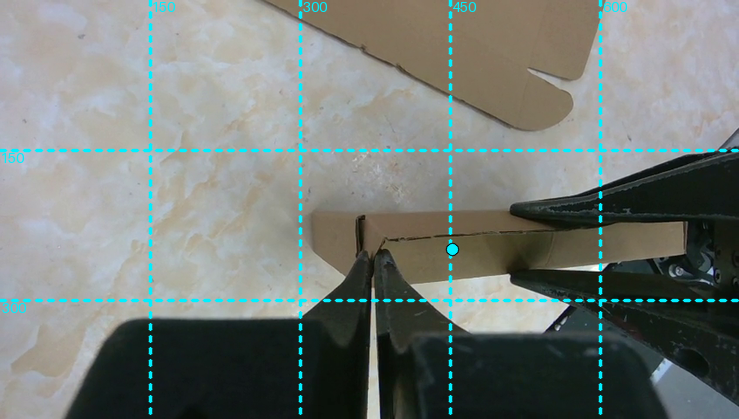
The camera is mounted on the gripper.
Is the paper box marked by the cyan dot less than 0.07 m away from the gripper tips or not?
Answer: Yep
